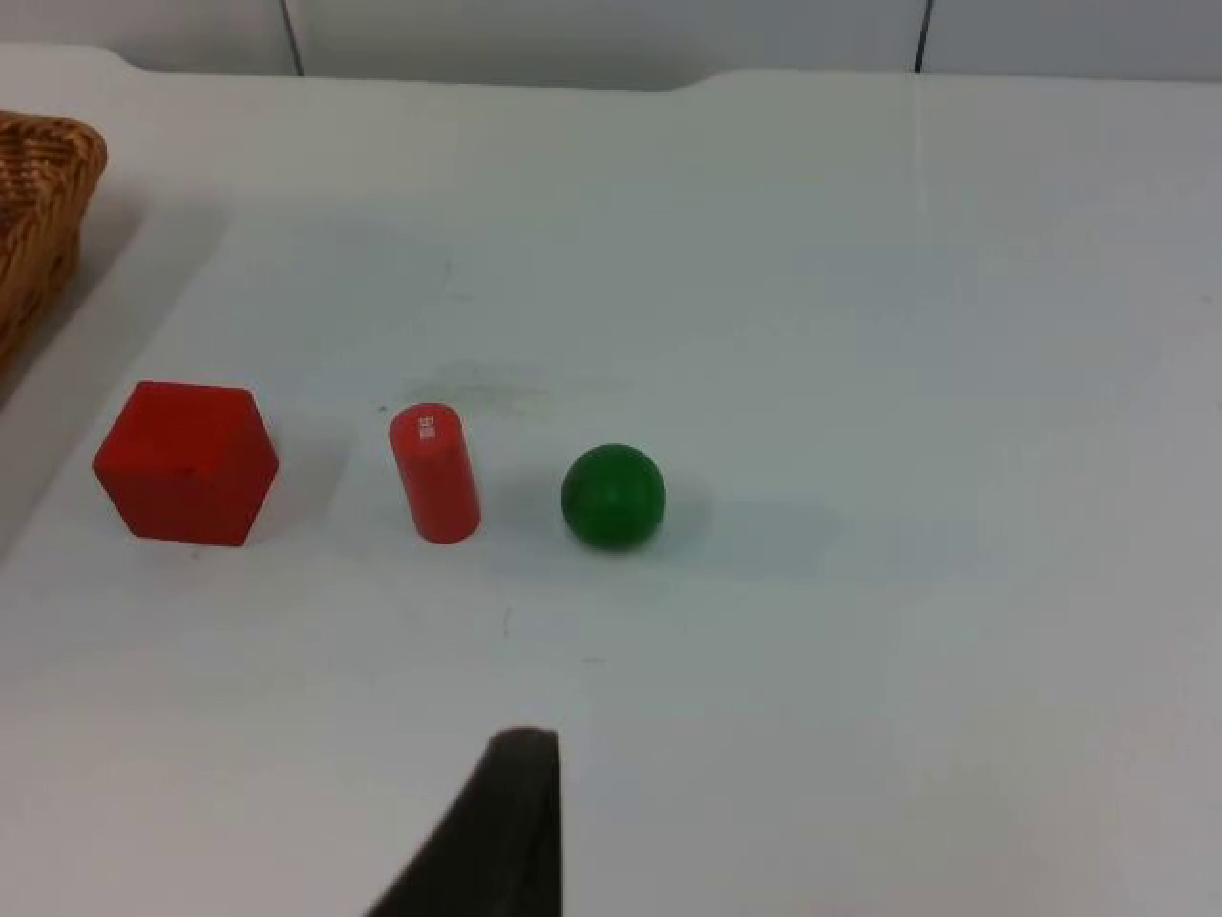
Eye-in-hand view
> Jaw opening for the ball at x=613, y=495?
0.042 m.
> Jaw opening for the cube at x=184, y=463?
0.073 m.
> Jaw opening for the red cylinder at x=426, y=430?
0.027 m.
